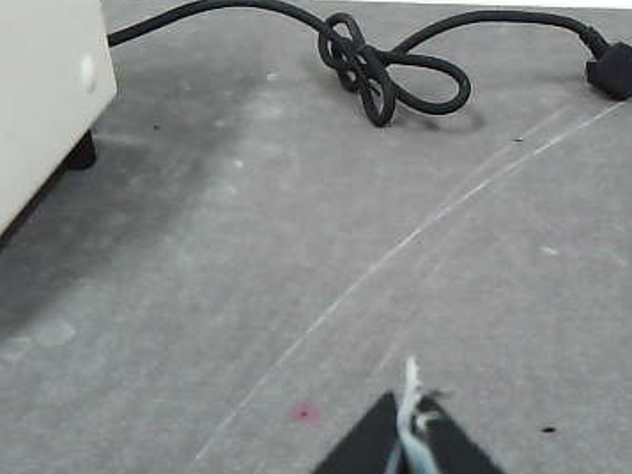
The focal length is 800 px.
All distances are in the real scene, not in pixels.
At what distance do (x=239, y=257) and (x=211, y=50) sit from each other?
28.0 cm

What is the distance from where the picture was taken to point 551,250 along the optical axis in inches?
14.45

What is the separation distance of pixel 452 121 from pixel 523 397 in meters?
0.246

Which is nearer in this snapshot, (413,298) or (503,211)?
(413,298)

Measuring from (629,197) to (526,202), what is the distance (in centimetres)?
5.5

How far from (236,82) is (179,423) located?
32.1cm

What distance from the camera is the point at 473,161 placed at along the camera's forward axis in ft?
1.466

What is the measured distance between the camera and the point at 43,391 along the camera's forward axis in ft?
1.008

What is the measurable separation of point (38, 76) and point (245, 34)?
0.290 meters

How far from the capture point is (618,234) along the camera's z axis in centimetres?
37.6

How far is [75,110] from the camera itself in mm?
411

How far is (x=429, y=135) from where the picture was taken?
47.9 centimetres

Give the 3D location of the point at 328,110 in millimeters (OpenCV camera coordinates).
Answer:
(8, -81, 514)

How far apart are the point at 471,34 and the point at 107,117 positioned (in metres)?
0.289

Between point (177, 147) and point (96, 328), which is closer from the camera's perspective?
point (96, 328)

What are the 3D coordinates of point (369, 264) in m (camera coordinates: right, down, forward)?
(0.024, 0.013, 0.365)

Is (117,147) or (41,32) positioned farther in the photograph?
(117,147)

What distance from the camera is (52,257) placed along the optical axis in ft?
1.260

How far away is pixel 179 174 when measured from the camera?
449 millimetres

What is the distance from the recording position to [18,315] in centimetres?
34.7

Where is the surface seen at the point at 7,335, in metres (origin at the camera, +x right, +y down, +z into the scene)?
(-0.122, 0.040, 0.337)

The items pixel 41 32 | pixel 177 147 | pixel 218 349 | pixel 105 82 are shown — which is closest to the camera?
pixel 218 349

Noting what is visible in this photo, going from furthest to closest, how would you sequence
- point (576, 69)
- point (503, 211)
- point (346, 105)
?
point (576, 69), point (346, 105), point (503, 211)
